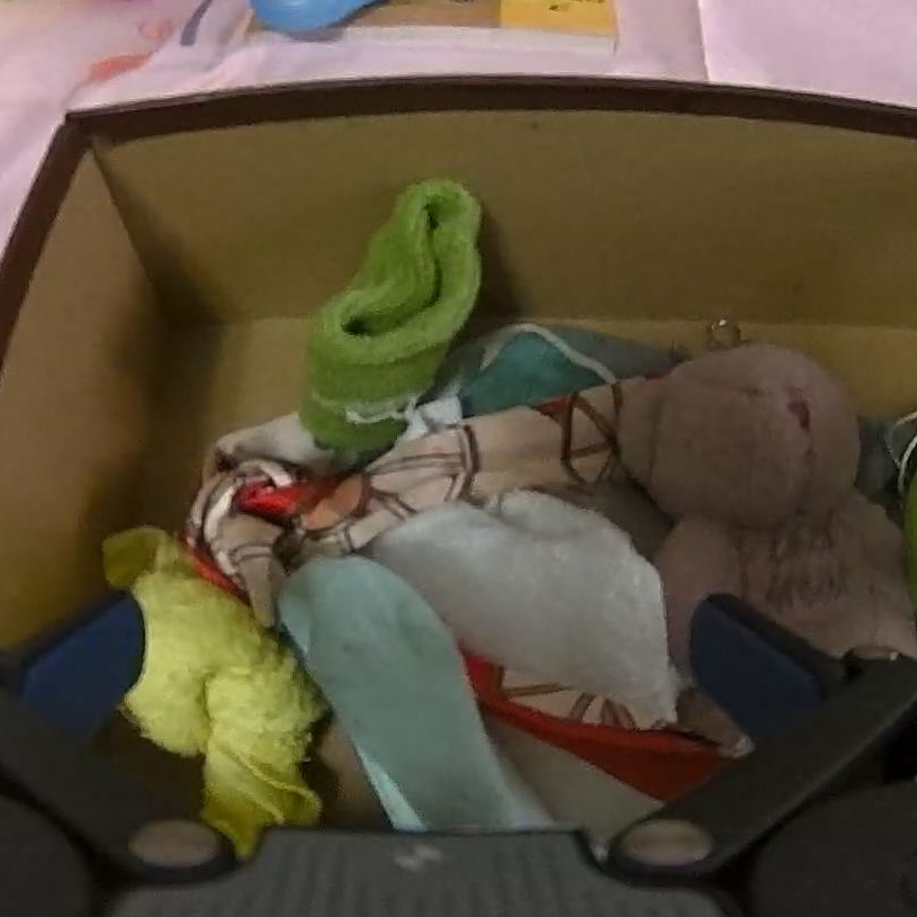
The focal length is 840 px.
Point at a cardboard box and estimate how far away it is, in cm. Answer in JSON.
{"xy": [623, 176], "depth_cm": 23.1}
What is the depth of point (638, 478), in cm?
23.1
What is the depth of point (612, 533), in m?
0.199
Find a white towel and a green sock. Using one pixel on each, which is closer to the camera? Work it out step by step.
White towel: pixel (522, 582), depth ~ 19.2 cm
Green sock: pixel (398, 313), depth ~ 22.8 cm
Compare the depths: 19.2 < 22.8
Answer: white towel
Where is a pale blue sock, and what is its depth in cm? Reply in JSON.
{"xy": [410, 694], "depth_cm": 14.7}
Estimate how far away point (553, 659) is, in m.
0.180
